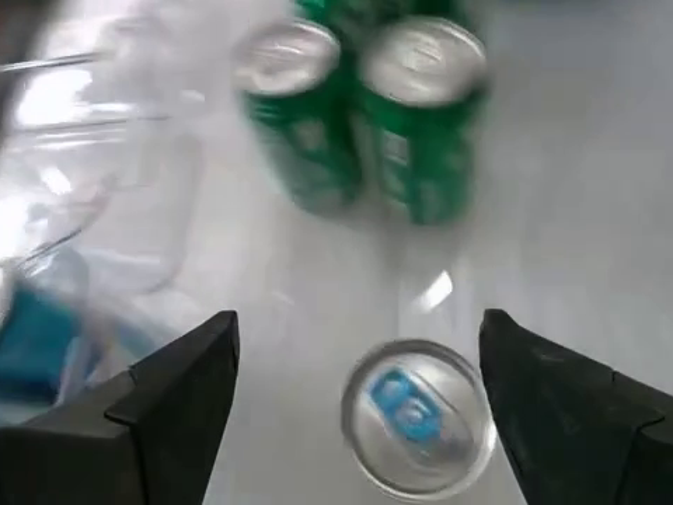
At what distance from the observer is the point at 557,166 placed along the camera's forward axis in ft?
1.050

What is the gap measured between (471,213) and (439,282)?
0.055 m

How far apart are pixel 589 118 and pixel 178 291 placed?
0.323 m

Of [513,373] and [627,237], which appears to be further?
[627,237]

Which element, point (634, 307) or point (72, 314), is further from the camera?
point (634, 307)

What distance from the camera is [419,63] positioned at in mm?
215

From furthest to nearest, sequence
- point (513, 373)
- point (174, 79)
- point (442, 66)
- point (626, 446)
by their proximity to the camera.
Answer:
point (174, 79) → point (442, 66) → point (513, 373) → point (626, 446)

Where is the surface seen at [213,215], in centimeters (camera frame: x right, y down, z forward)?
(-9.7, -2.9, 35.4)

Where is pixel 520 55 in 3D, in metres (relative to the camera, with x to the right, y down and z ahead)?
(0.145, -0.155, 0.362)

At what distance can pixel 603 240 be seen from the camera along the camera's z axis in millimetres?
294

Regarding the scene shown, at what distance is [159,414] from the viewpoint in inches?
2.54

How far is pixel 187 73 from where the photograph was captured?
0.422 metres

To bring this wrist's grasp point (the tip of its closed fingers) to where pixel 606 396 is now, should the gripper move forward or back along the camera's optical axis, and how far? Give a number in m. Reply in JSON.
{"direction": "back", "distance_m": 0.042}

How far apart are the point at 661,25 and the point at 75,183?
49.2 centimetres

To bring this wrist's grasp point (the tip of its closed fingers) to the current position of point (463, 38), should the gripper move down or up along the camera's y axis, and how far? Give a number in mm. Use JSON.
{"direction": "up", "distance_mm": 124}

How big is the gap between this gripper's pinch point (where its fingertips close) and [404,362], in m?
0.187

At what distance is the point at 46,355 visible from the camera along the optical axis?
0.218 metres

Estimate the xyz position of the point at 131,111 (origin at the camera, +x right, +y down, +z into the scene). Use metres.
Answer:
(-0.192, -0.132, 0.416)

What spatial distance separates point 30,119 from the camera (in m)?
0.437

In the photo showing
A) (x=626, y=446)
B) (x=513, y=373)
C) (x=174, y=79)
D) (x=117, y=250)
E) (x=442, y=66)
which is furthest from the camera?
(x=174, y=79)

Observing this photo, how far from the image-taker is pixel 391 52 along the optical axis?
22.0 centimetres

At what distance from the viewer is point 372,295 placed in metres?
0.307

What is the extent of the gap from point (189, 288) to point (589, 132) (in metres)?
0.308

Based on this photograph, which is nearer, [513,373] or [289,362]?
[513,373]

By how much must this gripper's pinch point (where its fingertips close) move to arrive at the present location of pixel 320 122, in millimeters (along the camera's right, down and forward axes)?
(-15, -92, 144)

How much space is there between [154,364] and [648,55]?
40.7 cm

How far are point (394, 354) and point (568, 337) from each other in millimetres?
104
